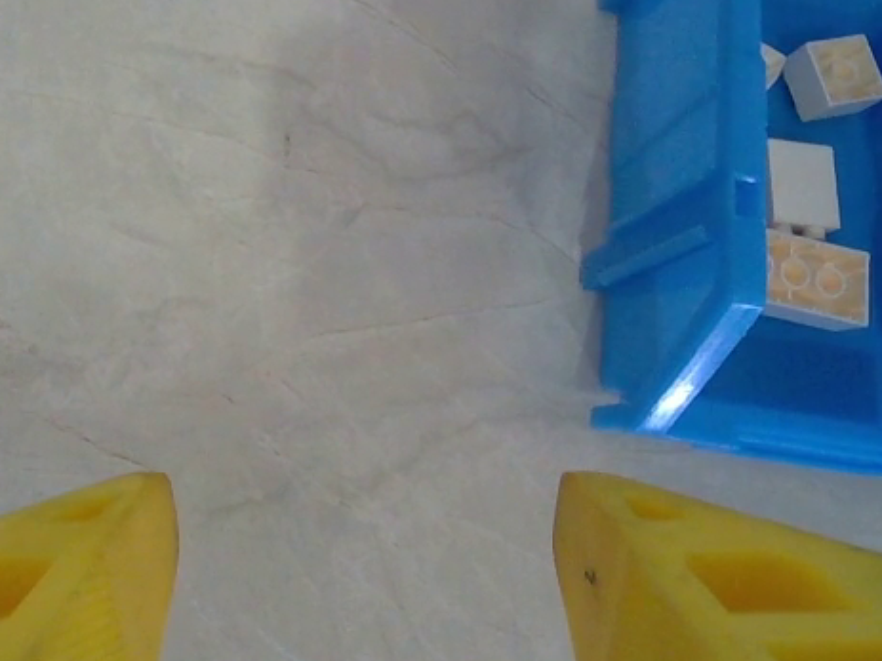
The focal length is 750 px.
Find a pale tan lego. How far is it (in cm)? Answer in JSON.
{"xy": [816, 277], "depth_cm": 30.6}
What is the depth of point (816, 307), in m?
0.304
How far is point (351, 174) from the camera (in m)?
0.319
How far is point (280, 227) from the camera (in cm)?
30.9
